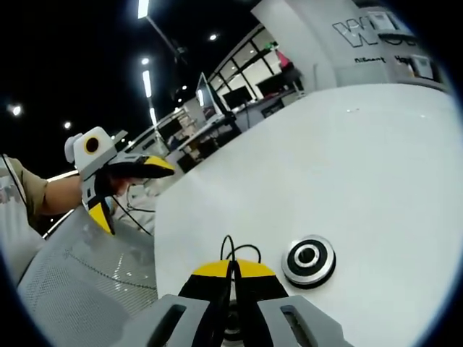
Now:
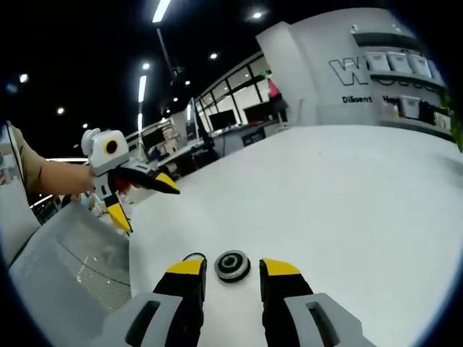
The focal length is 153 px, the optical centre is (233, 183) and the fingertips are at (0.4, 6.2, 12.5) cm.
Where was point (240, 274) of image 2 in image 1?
[326, 275]
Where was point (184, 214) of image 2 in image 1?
[209, 198]
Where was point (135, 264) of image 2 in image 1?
[162, 264]
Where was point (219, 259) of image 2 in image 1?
[288, 253]
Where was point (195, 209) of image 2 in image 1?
[220, 191]
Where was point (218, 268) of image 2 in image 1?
[287, 267]
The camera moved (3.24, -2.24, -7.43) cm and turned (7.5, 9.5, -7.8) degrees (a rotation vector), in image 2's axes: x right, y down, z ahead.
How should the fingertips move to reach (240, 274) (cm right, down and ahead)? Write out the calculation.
Same point in image 1: (326, 275)
Lens distortion: too large to triangulate
Depth by eye: about 15.0 cm
Right of the camera: about 0.8 cm
Down from the camera: about 10.3 cm
From the fingertips = (right, down, depth) - fingertips = (0.8, 10.3, 15.0) - (0.4, 6.2, 12.5) = (0.4, 4.1, 2.5) cm
Between the fingers? no
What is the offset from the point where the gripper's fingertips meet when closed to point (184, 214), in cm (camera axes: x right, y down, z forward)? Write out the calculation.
Same point in image 1: (209, 198)
Lens distortion: small
With the camera's turn undone = (209, 198) rotated by (-7.5, -9.5, 7.8) degrees = (178, 214)
Disparity in x = 178 - 184 = -6 px, too small to triangulate
Depth by eye: about 35.1 cm
Right of the camera: about -11.9 cm
Down from the camera: about 7.6 cm
From the fingertips = (right, down, depth) - fingertips = (-11.9, 7.6, 35.1) - (0.4, 6.2, 12.5) = (-12.3, 1.4, 22.6) cm
Between the fingers? no
